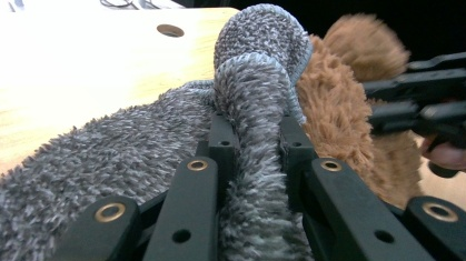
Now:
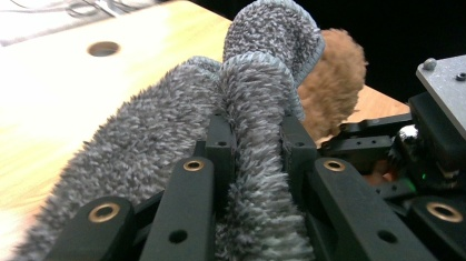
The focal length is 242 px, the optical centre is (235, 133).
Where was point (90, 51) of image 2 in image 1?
[158, 30]
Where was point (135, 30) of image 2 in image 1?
[195, 22]
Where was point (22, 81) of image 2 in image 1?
[104, 40]
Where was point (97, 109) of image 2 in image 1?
[168, 76]
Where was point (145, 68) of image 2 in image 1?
[206, 53]
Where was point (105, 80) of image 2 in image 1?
[173, 55]
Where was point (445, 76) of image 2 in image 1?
out of view
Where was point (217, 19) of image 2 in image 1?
hidden
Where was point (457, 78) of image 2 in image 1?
out of view
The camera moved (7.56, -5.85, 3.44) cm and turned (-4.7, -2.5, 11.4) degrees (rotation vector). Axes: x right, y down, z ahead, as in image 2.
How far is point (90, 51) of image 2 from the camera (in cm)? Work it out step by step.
Same point in image 1: (158, 30)
Lens distortion: small
Corrected for the turn = (158, 30) rotated by (4.7, 2.5, -11.4) degrees = (146, 24)
Shift in x = 146 − 90 = 56 px
Pixels from centre = 146 − 235 = -89 px
Depth = (focal length × move right − pixels from centre × move ahead) ÷ shift = (242 × 7.56 − (-89) × 3.44) ÷ 56 = (1829.52 − (-306.16)) ÷ 56 = 2135.68 ÷ 56 = 38.1 cm
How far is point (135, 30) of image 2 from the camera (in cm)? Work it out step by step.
Same point in image 1: (195, 22)
Lens distortion: small
Corrected for the turn = (195, 22) rotated by (4.7, 2.5, -11.4) degrees = (181, 8)
Shift in x = 181 − 135 = 46 px
Pixels from centre = 181 − 235 = -54 px
Depth = (focal length × move right − pixels from centre × move ahead) ÷ shift = (242 × 7.56 − (-54) × 3.44) ÷ 46 = (1829.52 − (-185.76)) ÷ 46 = 2015.28 ÷ 46 = 43.8 cm
